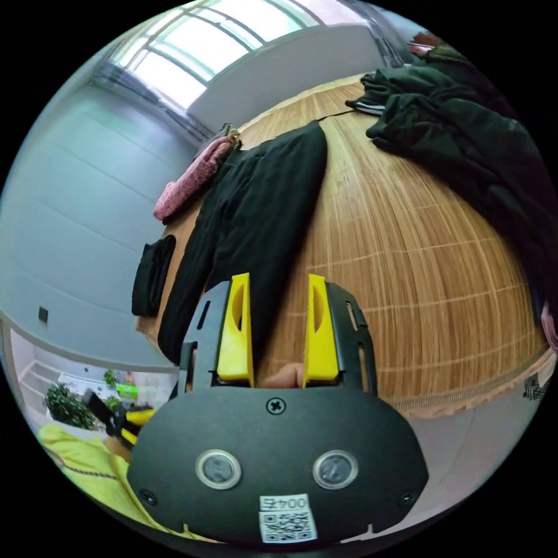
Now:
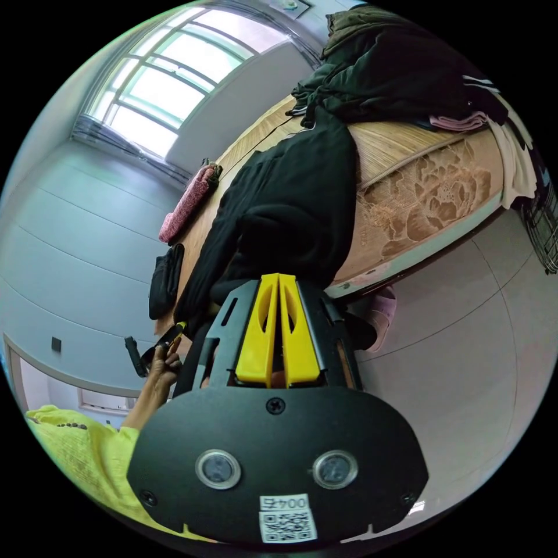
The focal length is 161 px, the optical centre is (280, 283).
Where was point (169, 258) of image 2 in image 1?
[155, 255]
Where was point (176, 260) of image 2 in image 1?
[164, 258]
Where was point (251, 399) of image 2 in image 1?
on the gripper
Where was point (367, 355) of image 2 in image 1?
hidden
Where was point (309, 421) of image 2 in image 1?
on the gripper
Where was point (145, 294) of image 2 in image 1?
[135, 264]
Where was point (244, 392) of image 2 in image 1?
on the gripper
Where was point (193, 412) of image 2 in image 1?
on the gripper
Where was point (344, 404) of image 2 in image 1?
on the gripper
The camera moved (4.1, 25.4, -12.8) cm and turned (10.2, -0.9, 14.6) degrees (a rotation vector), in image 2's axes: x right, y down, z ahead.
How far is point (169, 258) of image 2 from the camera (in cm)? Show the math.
In image 1: (155, 255)
Lens distortion: too large to triangulate
Estimated depth ≈ 74.0 cm
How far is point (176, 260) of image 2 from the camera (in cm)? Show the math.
In image 1: (164, 258)
Lens distortion: too large to triangulate
Estimated depth ≈ 75.4 cm
